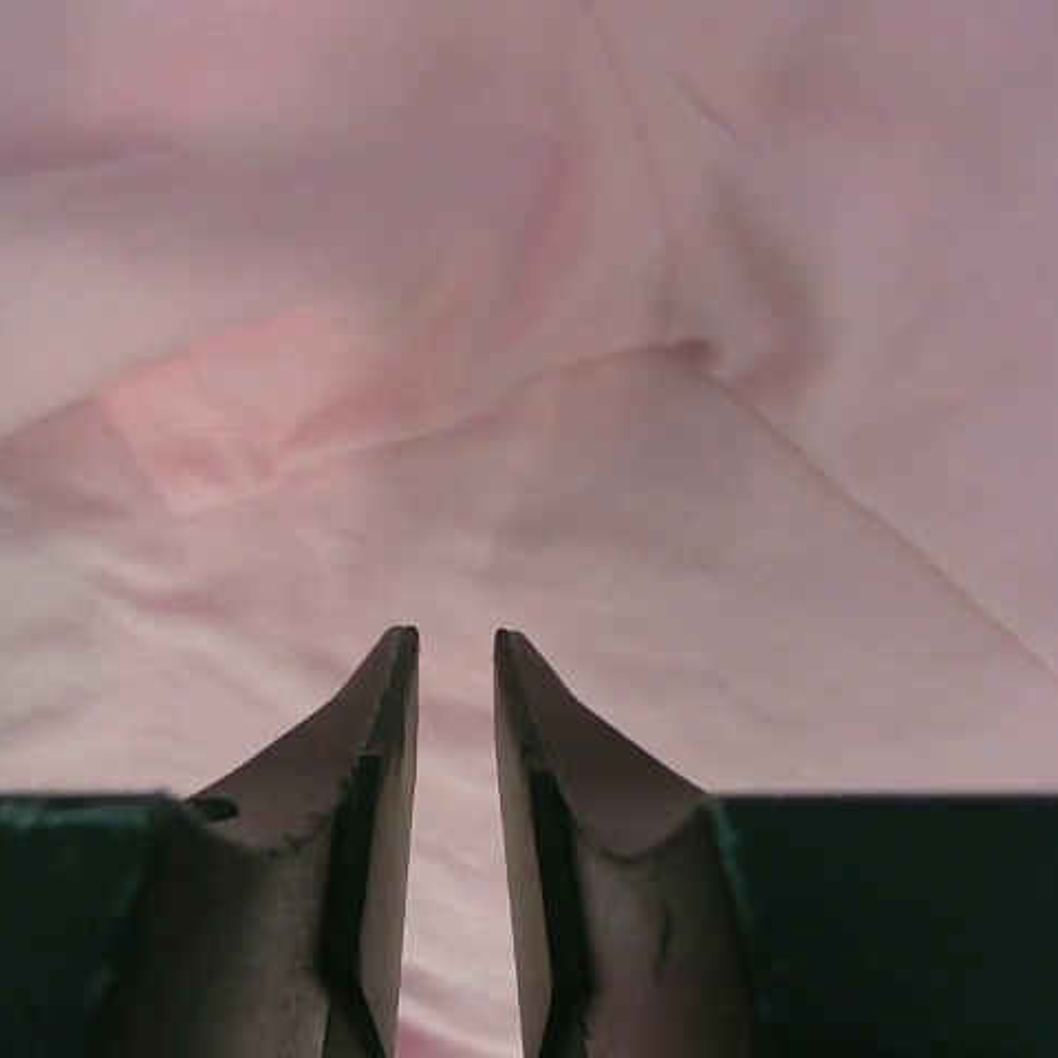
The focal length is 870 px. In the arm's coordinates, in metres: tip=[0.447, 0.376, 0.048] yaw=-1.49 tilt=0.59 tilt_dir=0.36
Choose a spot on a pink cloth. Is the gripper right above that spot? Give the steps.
Pink cloth: pixel (697, 342)
Going straight down, the gripper lands at: (481, 587)
Offset right in the image ~ 0.040 m
Offset up in the image ~ 0.049 m
Image right, in the arm's axes = (cos(yaw), sin(yaw)) = (cos(-1.49), sin(-1.49)) = (0.081, -0.997)
Image up, in the arm's axes = (-sin(yaw), cos(yaw)) = (0.997, 0.081)
Move = offset right * image right + offset up * image up = 0.040 * (0.081, -0.997) + 0.049 * (0.997, 0.081) = (0.052, -0.036) m
Target = tip + move = (0.447, 0.376) + (0.052, -0.036) = (0.499, 0.340) m
Length of the move = sqrt(0.052**2 + (-0.036)**2) = 0.063 m
Lined up (within 0.02 m)? 0.063 >= 0.02, so no
